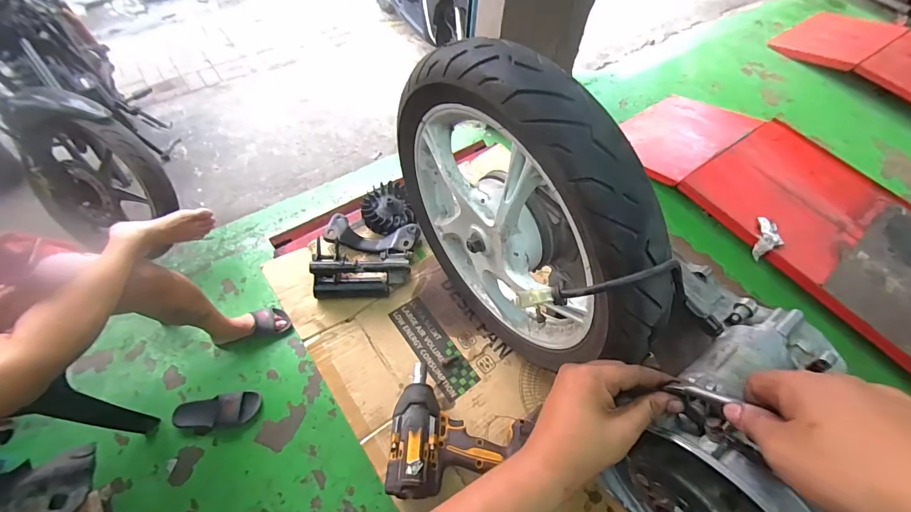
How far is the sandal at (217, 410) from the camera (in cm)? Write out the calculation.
Edges: (172, 423), (262, 403)
True size ≈ 29.7 cm
Size in the image = √((262 − 172)² + (423 − 403)²) = 92 px
Focal length ≈ 400 px
Depth = focal length × true size / size in the image = 400 × 29.7 / 92 = 129.1 cm
